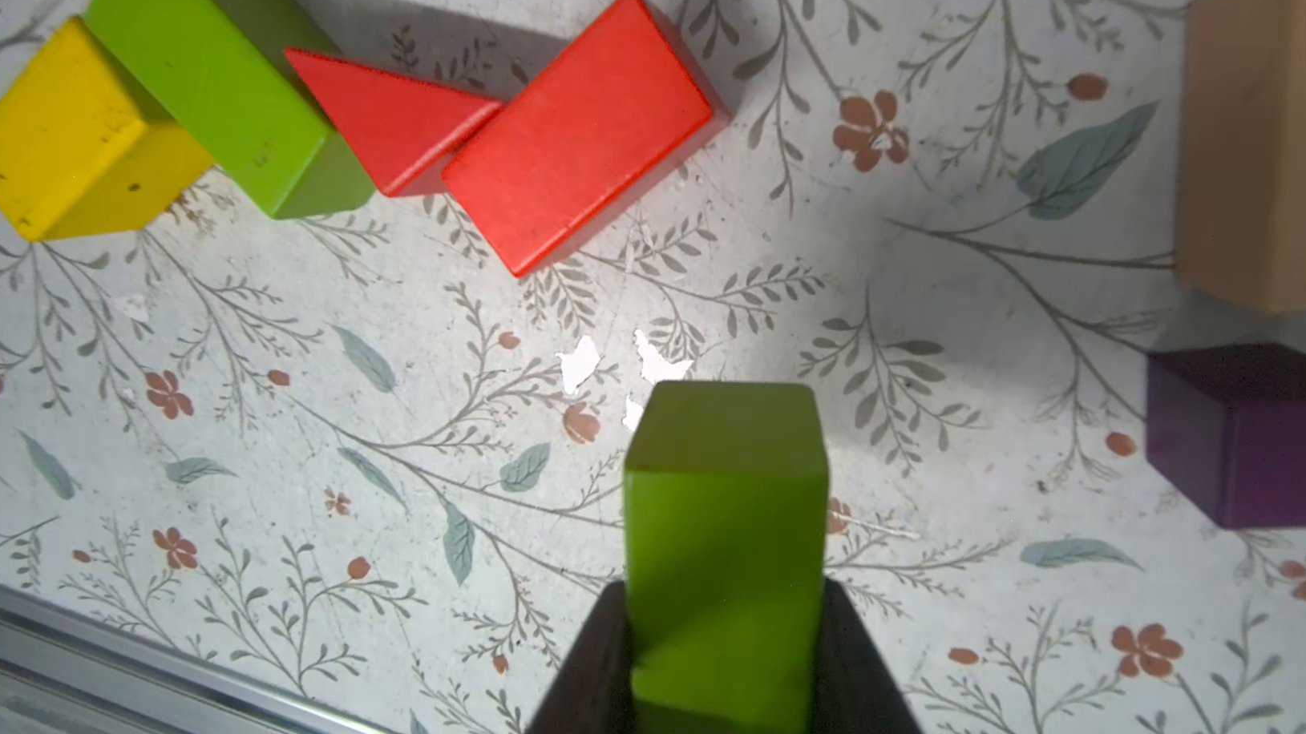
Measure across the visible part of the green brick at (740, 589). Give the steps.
Real span ≈ 2.8 cm
Edge pixels: (626, 589), (822, 589)
Apparent span = 822 - 626 = 196 px
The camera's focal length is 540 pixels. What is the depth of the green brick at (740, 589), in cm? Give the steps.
Depth = focal length * real span / apparent span = 540 * 2.8 / 196 = 7.7 cm
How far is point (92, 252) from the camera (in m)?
0.181
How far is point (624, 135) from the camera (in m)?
0.116
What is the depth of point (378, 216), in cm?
16.2
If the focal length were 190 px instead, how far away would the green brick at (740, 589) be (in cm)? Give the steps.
Depth = focal length * real span / apparent span = 190 * 2.8 / 196 = 2.7 cm
